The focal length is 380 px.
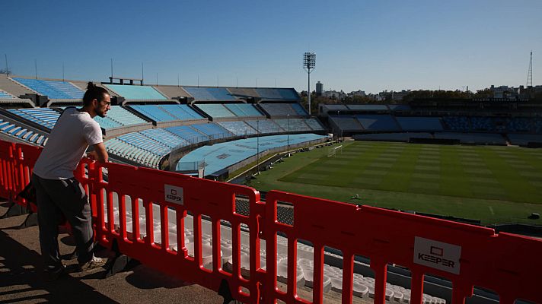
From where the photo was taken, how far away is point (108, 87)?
44625mm

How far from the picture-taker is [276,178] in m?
30.5

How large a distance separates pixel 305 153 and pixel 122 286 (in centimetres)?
4115

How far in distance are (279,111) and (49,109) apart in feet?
139

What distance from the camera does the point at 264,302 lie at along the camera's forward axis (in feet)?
11.2

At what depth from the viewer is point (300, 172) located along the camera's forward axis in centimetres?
3262

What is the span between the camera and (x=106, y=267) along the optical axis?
438 cm

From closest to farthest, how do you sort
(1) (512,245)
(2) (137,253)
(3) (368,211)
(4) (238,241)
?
(1) (512,245) < (3) (368,211) < (4) (238,241) < (2) (137,253)

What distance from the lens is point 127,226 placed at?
220 inches

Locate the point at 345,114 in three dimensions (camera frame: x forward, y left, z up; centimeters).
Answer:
(7338, -1439, 723)

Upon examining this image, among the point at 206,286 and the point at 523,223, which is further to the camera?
the point at 523,223

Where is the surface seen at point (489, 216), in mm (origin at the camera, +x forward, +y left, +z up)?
(20484, -11685, -3446)

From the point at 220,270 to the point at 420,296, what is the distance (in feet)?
6.07

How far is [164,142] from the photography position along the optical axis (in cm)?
3750

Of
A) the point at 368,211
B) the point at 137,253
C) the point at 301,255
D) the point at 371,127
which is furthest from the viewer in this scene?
the point at 371,127

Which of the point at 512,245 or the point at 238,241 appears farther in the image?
the point at 238,241

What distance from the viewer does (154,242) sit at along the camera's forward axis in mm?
4441

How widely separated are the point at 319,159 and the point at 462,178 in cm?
1397

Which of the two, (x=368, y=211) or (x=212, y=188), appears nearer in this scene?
(x=368, y=211)

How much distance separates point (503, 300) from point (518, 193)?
2781 cm

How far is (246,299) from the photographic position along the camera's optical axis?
3.53m

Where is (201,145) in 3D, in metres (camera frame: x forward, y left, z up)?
(43.25, 7.88, 0.73)

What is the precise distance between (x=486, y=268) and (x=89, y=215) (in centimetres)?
388
